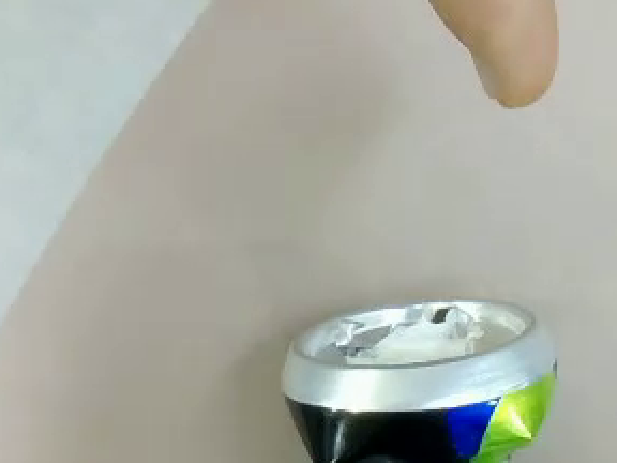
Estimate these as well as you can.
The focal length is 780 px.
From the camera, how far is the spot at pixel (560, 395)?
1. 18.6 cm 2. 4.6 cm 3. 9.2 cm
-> 1
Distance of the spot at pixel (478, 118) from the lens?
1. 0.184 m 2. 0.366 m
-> 1
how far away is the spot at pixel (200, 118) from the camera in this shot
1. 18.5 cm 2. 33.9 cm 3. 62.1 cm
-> 1
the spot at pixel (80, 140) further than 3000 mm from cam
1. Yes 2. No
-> 2
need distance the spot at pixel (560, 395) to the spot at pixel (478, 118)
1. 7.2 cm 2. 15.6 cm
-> 1
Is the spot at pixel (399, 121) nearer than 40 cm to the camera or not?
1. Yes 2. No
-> 1
